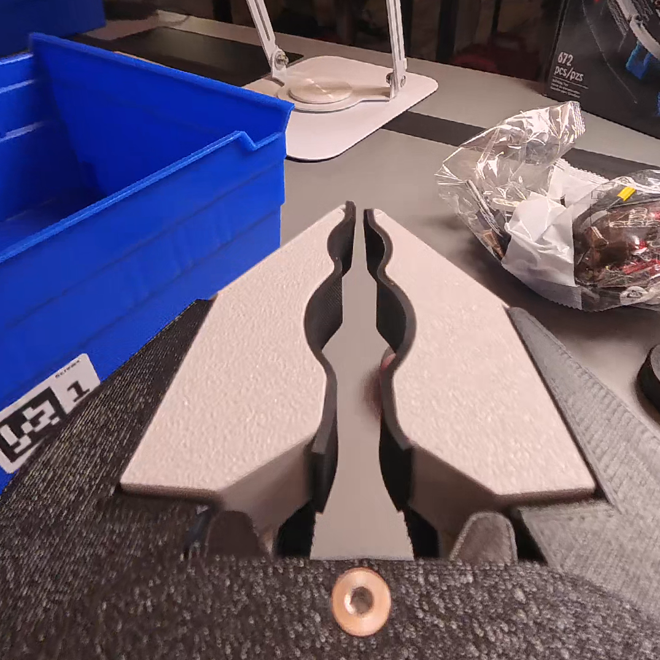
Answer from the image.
depth from camera for the white stand located at (x=349, y=107)
=> About 446 mm
depth from camera for point (x=319, y=408)
=> About 77 mm
depth from camera for the empty blue bin located at (x=30, y=177)
=> About 336 mm
depth from camera for point (x=120, y=335)
=> About 208 mm
depth from camera for point (x=153, y=111)
=> About 275 mm
depth from camera for point (x=416, y=253)
=> About 108 mm
Between the white stand located at (x=349, y=107) and point (x=153, y=111), how far is it?
=> About 226 mm
I'd like the distance from the camera to point (x=533, y=63).
=> About 1787 mm
